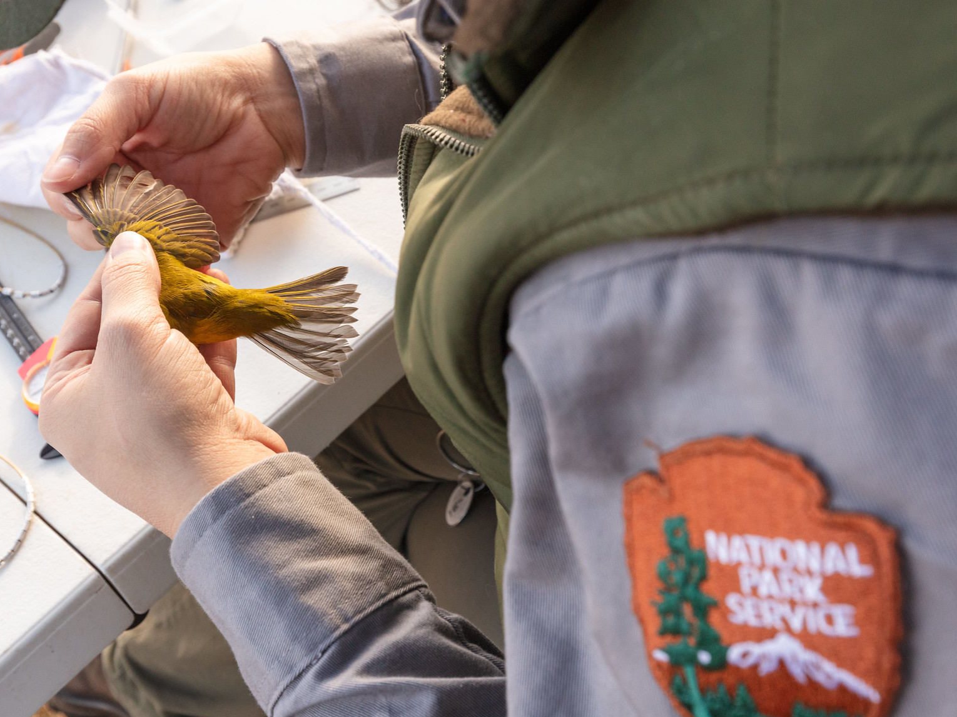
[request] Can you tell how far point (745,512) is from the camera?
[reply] 20.7 centimeters
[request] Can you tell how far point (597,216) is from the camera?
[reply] 21.0 centimeters
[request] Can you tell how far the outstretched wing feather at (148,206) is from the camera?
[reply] 40.3 centimeters
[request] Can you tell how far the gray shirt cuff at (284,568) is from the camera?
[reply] 31.6 centimeters
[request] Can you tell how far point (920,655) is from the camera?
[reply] 19.9 centimeters
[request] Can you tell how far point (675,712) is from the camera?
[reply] 22.1 centimeters
